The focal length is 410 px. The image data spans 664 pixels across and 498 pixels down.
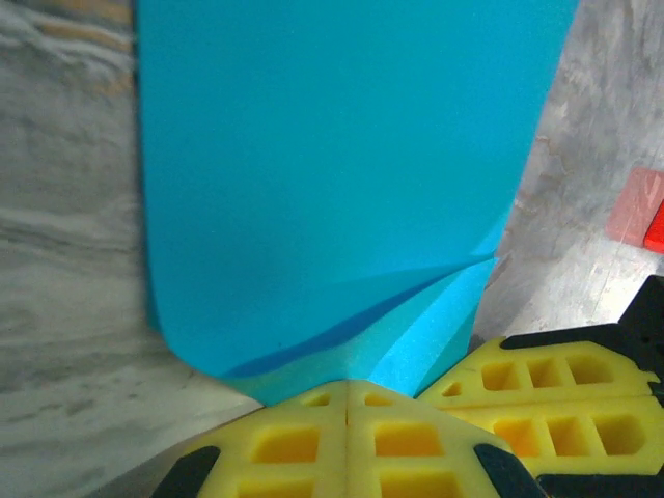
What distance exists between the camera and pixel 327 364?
85 mm

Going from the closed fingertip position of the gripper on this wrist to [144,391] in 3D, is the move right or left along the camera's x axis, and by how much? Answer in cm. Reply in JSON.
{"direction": "left", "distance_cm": 2.9}

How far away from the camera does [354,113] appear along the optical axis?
67mm

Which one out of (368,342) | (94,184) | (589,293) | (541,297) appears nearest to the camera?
(94,184)

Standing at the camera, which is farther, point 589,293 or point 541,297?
point 589,293

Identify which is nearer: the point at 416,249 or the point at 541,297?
the point at 416,249

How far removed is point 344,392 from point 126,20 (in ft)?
0.23

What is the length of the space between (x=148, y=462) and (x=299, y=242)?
4.2cm

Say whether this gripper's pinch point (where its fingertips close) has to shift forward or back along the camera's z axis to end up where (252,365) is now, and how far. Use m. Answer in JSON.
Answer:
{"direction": "back", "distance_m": 0.023}

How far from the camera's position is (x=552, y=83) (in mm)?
114

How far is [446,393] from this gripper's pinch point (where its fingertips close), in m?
0.04

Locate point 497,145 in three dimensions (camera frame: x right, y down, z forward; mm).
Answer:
(41, -27, 104)

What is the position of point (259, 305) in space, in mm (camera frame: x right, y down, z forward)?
(-13, 9, 66)

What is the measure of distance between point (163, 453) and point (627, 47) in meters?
0.19

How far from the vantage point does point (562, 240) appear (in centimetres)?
17.4

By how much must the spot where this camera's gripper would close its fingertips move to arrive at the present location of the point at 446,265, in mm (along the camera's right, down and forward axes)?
(27, -31, 13)

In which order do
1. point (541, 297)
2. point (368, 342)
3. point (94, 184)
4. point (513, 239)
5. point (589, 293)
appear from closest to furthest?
point (94, 184), point (368, 342), point (513, 239), point (541, 297), point (589, 293)

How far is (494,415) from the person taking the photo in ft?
0.35

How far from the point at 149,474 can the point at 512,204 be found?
11.3 cm

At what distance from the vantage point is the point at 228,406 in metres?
0.07

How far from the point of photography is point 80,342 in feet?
0.16

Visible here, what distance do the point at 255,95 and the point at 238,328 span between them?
3.5 centimetres

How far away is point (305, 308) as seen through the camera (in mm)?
74

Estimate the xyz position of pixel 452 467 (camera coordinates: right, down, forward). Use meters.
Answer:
(0.017, 0.031, 0.058)

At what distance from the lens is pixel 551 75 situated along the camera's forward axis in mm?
111

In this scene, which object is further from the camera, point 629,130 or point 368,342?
point 629,130

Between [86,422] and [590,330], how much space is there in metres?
0.13
